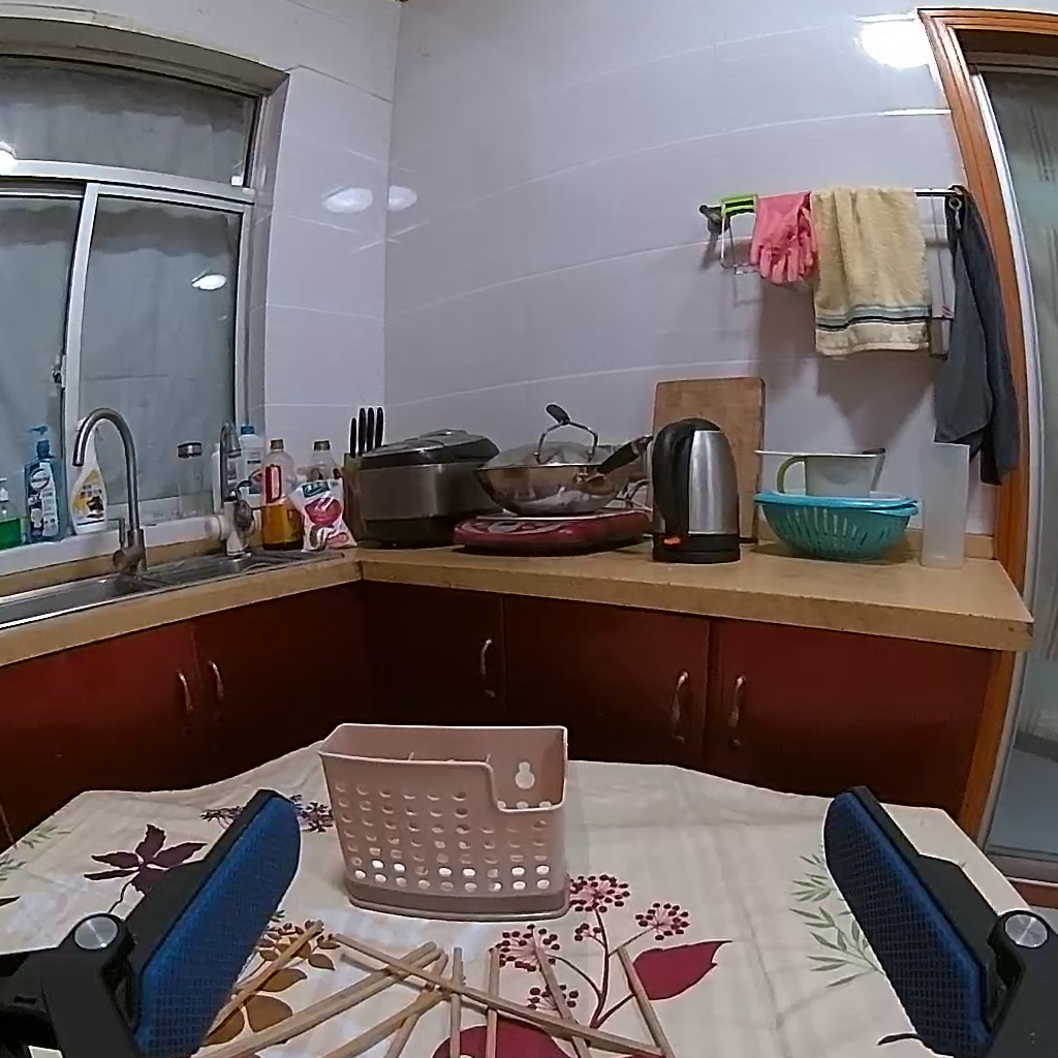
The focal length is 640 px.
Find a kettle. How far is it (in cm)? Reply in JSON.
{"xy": [692, 466], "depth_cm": 96.1}
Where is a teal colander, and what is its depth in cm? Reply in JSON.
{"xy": [818, 527], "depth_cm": 99.1}
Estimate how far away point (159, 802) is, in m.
0.619
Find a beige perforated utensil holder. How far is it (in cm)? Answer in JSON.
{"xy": [450, 820], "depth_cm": 44.6}
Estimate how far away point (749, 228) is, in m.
1.152
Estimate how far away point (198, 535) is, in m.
1.407
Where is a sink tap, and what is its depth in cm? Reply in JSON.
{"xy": [129, 555], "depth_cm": 115.0}
